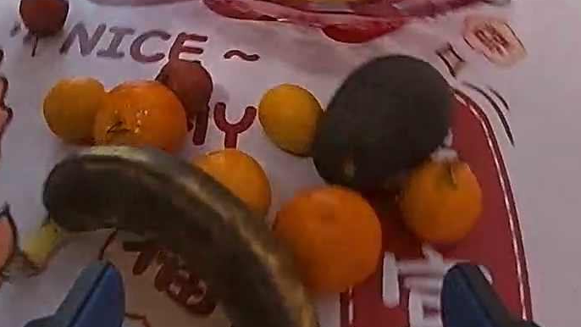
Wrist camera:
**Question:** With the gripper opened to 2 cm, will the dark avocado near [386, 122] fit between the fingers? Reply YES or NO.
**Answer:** NO

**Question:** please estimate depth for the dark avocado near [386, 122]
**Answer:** 23 cm

